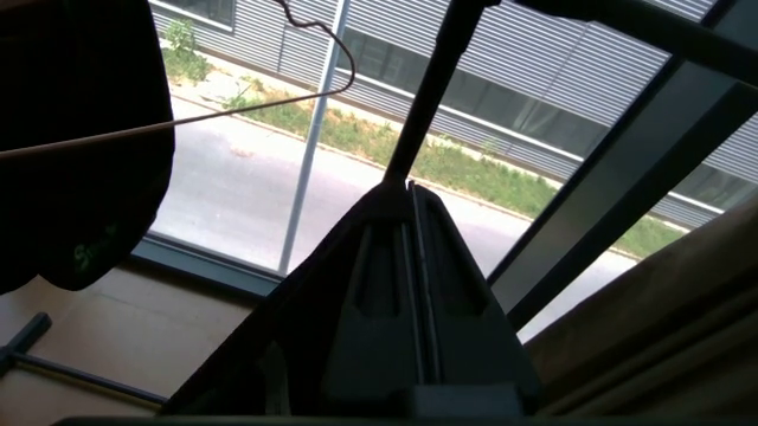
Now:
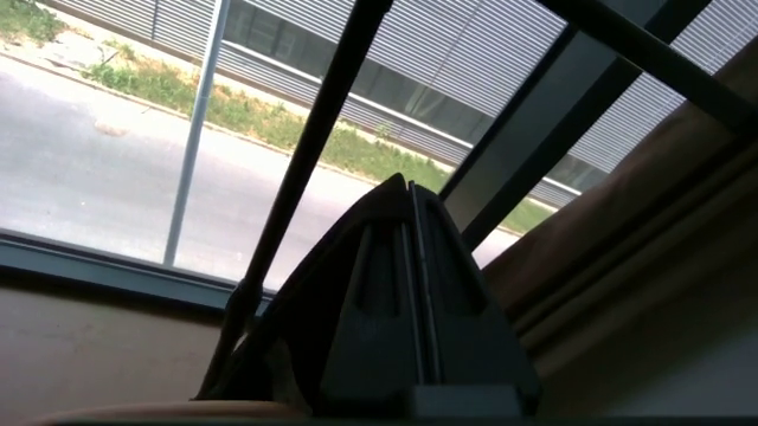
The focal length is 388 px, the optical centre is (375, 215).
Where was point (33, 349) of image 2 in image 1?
[178, 337]
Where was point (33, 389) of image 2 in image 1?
[176, 371]
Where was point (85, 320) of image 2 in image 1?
[216, 316]
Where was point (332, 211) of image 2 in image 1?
hidden
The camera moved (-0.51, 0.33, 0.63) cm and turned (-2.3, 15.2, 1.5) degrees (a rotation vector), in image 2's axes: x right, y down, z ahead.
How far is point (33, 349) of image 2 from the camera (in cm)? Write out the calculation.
Same point in image 1: (178, 337)
Lens distortion: small
With the camera's turn undone = (178, 337) rotated by (2.3, -15.2, -1.5) degrees = (32, 350)
Shift in x = 32 - 33 = -1 px, too small to triangulate
Depth by eye ≈ 92.9 cm
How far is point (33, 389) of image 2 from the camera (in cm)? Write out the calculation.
Same point in image 1: (176, 371)
Lens distortion: small
With the camera's turn undone = (176, 371) rotated by (2.3, -15.2, -1.5) degrees = (32, 390)
Shift in x = 32 - 33 = -1 px, too small to triangulate
Depth by eye ≈ 87.9 cm
